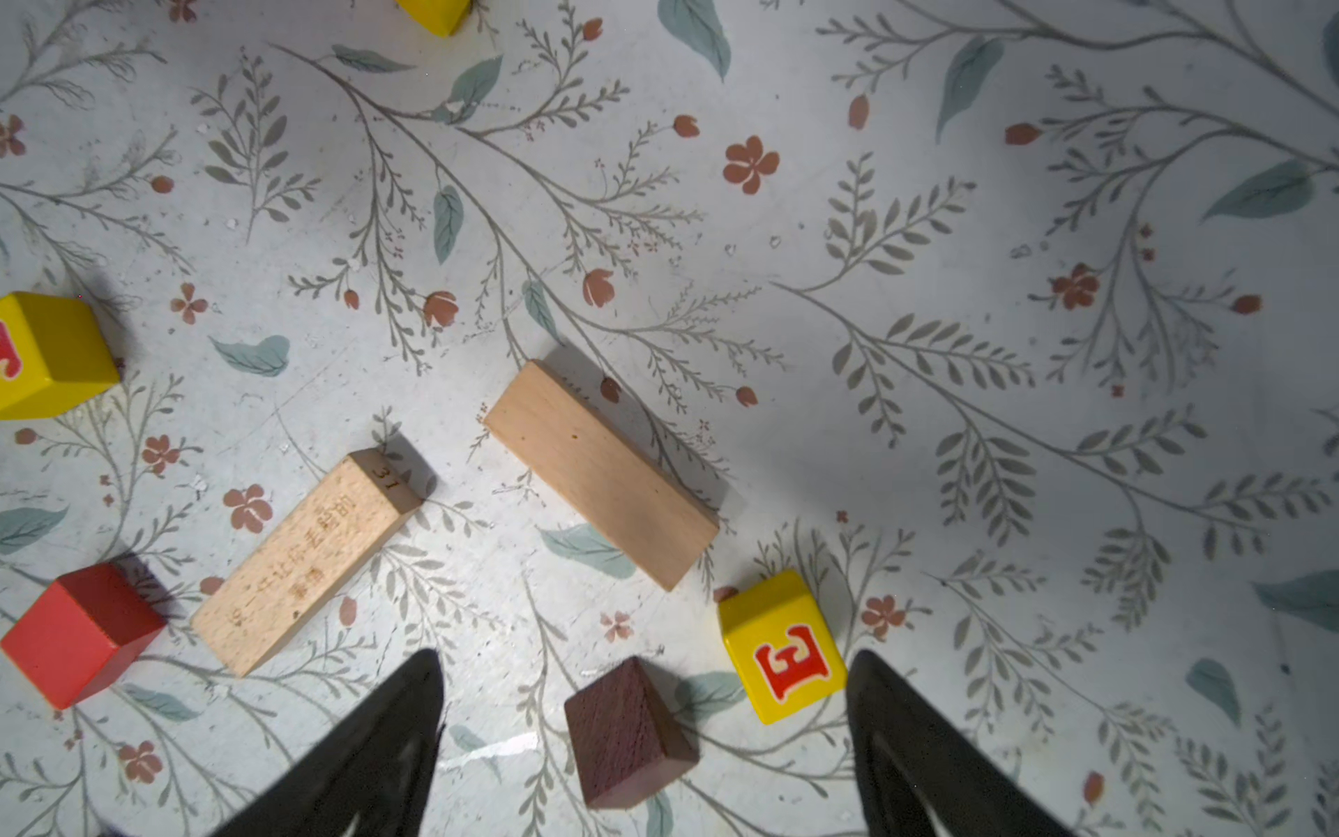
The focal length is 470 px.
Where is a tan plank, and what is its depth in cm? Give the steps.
Location: (560, 437)
Opposite edges: (505, 391), (697, 558)
Span in the image = √((697 − 505)² + (558 − 391)²) = 254 px
True span ≈ 7.5 cm
Depth = focal length × true span ÷ span in the image = 470 × 7.5 ÷ 254 = 13.9 cm
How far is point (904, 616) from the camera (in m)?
0.153
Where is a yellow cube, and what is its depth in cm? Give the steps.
Location: (774, 629)
Opposite edges: (735, 667), (825, 625)
Span in the image = √((825 − 735)² + (667 − 625)²) = 99 px
True span ≈ 2.9 cm
Depth = focal length × true span ÷ span in the image = 470 × 2.9 ÷ 99 = 13.8 cm
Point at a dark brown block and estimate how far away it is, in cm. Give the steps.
Location: (630, 745)
Opposite edges: (576, 765), (668, 710)
Span in the image = √((668 − 576)² + (765 − 710)²) = 107 px
True span ≈ 3.2 cm
Depth = focal length × true span ÷ span in the image = 470 × 3.2 ÷ 107 = 14.1 cm
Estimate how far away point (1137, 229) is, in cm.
14.5
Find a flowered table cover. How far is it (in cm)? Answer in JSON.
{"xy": [923, 257], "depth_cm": 14.8}
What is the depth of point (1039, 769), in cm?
15.2
